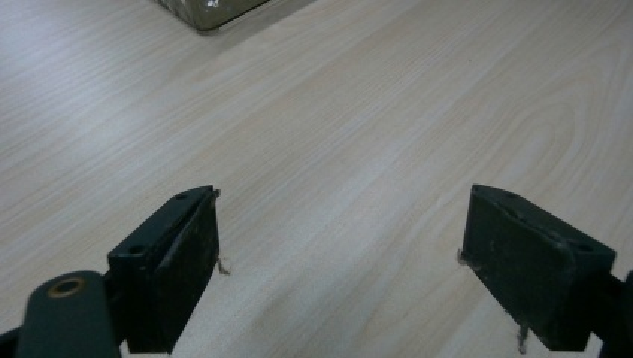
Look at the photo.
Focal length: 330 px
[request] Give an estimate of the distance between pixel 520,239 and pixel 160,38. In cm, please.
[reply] 26.1 centimeters
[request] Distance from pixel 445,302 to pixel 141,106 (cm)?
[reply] 19.8 centimeters
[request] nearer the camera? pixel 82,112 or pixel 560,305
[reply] pixel 560,305
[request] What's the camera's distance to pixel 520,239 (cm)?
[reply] 7.4 centimeters
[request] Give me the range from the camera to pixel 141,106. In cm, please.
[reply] 19.8 centimeters
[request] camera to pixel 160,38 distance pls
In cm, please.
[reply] 23.9 centimeters
